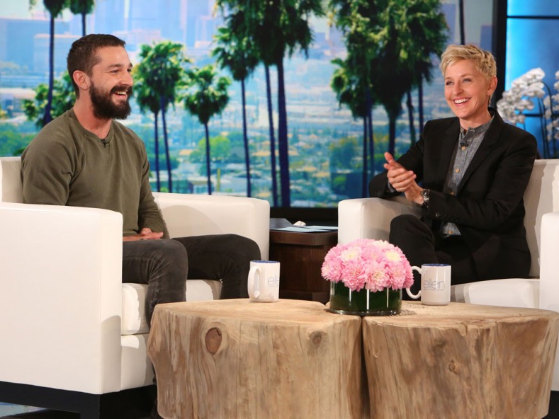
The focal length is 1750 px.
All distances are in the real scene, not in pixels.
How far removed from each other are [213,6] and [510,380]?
10.0 metres

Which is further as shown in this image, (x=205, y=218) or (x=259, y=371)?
(x=205, y=218)

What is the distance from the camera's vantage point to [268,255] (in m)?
7.02

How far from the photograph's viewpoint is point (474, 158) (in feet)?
21.3

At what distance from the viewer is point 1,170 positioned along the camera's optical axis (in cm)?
585

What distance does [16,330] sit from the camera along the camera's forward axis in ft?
17.4

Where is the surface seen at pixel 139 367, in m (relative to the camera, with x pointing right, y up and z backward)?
(-0.42, -0.48, -5.30)

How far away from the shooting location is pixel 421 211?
22.7 ft

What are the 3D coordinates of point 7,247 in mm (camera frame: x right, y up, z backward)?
(-824, -115, -5301)

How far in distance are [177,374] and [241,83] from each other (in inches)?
389

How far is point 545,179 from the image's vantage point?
22.0 feet

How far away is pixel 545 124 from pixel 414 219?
7.79 m

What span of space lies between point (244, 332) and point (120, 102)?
2130mm

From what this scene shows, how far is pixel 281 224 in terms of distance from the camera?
760cm

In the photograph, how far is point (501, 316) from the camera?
14.8 feet

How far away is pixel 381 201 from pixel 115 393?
5.79ft

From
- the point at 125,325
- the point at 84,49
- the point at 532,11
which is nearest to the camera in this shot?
the point at 125,325

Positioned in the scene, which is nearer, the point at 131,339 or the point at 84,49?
the point at 131,339

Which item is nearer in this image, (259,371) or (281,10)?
(259,371)

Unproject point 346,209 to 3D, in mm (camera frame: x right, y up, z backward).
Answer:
(244, 1, -6410)

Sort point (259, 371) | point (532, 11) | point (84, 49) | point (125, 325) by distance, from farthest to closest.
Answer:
point (532, 11) > point (84, 49) > point (125, 325) > point (259, 371)

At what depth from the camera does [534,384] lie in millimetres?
4606

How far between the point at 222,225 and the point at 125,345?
5.33 feet
